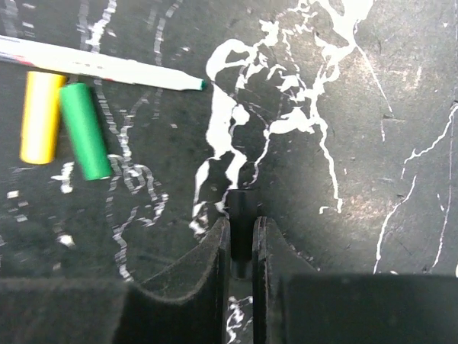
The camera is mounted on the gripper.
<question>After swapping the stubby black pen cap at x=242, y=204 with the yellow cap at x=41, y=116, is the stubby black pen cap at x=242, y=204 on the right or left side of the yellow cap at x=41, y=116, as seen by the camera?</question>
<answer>left</answer>
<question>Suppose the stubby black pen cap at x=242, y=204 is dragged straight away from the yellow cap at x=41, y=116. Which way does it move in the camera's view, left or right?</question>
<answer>right</answer>
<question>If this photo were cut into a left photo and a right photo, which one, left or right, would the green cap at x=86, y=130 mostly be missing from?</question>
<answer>right</answer>
